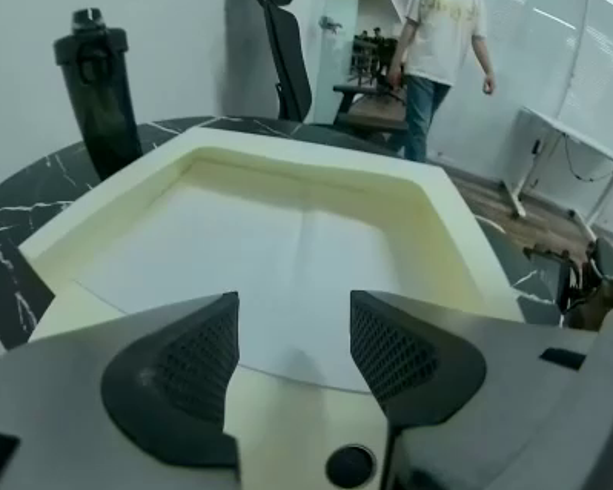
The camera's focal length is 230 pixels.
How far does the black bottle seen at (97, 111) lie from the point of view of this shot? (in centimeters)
18.1 centimetres
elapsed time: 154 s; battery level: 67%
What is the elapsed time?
154 s
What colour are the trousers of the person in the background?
The person's trousers are blue.
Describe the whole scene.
A gripper with two dark textured fingers reaches over a pale yellow tray-like frame with a white base, set on a black table with white veins. A dark bottle stands beside it. Behind the table there are a black chair and a person in a white T-shirt in a room with pale walls.
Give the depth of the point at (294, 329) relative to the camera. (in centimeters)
17.1 centimetres
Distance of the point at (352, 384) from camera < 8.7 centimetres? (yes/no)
no
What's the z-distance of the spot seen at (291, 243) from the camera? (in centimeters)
22.6 centimetres
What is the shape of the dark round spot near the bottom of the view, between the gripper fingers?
A circle
